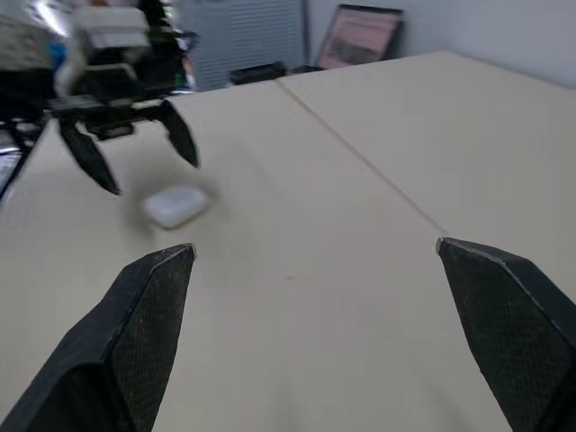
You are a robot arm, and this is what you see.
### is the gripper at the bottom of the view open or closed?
it's open, with its two dark fingers spread wide apart.

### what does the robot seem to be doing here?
another robot gripper in view seems to be reaching for a small white object on the table.

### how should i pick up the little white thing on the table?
grip it gently by its sides and lift it straight up so it doesn't slip.

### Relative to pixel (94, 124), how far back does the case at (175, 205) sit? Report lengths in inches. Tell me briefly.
About 2.8 in further away.

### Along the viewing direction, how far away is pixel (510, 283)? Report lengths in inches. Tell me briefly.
2.7 in or so.

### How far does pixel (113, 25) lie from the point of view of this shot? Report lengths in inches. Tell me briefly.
Roughly 10.0 in.

